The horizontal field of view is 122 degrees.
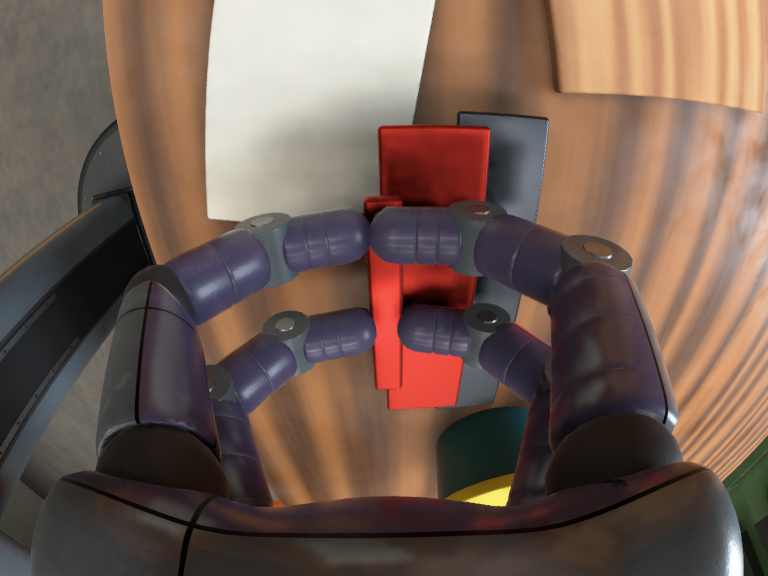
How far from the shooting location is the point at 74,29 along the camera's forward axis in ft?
1.928

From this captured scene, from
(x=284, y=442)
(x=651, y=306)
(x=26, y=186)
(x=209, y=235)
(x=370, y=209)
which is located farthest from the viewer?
(x=26, y=186)

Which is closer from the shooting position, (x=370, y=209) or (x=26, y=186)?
(x=370, y=209)

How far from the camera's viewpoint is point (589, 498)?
0.104 ft

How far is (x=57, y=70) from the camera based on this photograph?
25.45 inches

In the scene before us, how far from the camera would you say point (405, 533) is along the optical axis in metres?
0.028

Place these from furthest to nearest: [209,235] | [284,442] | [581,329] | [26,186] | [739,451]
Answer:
[26,186], [739,451], [284,442], [209,235], [581,329]

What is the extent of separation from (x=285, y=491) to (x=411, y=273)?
299mm

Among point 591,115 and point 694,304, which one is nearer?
point 591,115

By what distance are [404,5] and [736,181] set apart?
22.4 centimetres

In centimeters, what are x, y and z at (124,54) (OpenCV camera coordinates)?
(-12.0, -10.8, 11.1)

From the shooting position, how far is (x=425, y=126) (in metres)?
0.114

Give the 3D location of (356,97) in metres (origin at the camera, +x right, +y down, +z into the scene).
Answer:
(-0.011, -0.076, 0.130)

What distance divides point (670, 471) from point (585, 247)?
0.219 feet

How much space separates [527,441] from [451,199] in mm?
87

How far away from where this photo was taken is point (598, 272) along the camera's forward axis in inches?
2.87

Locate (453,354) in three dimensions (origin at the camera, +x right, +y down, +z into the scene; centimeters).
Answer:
(2.7, 2.6, 13.8)

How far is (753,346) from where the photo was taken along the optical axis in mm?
233

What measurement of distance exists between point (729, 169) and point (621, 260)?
177mm

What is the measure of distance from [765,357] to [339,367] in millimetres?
482

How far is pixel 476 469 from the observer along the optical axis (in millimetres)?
205

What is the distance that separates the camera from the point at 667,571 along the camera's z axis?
1.9cm

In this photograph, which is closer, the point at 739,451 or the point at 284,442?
the point at 284,442
